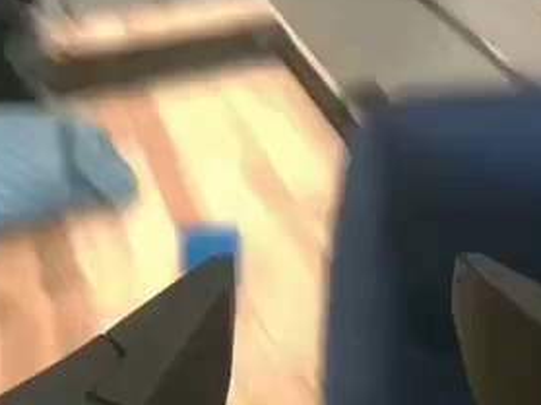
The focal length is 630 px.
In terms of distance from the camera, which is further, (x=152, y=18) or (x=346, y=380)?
(x=152, y=18)

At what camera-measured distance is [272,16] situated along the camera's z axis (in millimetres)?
918

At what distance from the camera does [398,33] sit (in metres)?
2.545

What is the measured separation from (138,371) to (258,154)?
66.1 centimetres

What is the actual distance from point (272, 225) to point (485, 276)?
1.828ft

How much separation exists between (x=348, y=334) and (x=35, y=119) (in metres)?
0.484

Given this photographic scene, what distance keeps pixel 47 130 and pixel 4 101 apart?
4.97 inches

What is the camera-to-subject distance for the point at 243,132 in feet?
2.463

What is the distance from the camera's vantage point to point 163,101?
78.6 centimetres

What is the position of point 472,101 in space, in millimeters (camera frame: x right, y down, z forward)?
(124, -62, 383)

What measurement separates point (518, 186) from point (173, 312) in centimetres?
38.5

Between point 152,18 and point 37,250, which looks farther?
point 152,18

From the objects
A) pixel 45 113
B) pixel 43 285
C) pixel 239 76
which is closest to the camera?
pixel 43 285

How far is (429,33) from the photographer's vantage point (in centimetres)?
255.8

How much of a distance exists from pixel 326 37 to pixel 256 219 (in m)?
1.973

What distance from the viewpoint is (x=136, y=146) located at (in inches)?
28.49

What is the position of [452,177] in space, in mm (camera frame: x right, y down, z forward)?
(122, -17, 418)

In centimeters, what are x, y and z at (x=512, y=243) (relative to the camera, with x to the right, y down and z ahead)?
(17.5, 2.9, 45.3)

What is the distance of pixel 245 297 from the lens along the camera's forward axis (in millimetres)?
585

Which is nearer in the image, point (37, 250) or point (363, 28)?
point (37, 250)

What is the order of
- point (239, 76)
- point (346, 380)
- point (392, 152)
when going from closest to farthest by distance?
point (346, 380) < point (392, 152) < point (239, 76)

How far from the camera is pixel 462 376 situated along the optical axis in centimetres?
52.4

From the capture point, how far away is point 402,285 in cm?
47.4
